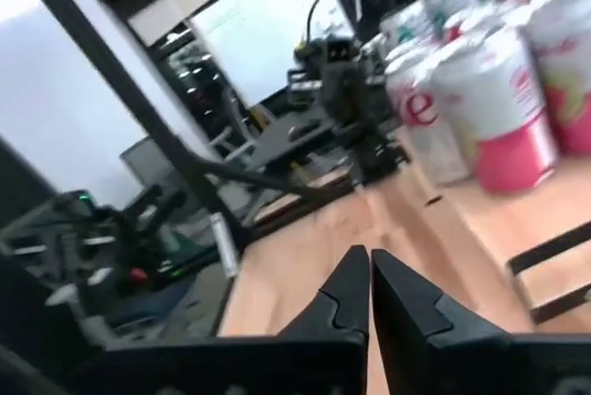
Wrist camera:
Q1. Of the two, the white-and-red canned beverage at pixel (484, 79) and the silver canned beverage at pixel (405, 23), which one is farther back?
[1] the silver canned beverage [2] the white-and-red canned beverage
A1. [1] the silver canned beverage

Q2. What's the biggest dimension of the white-and-red canned beverage at pixel (484, 79)?
[1] 3 inches [2] 7 inches [3] 5 inches
A2. [3] 5 inches

Q3. From the camera, how far is the Diet Coke can at pixel (584, 34)?
[1] 13 inches [2] 9 inches
A3. [2] 9 inches

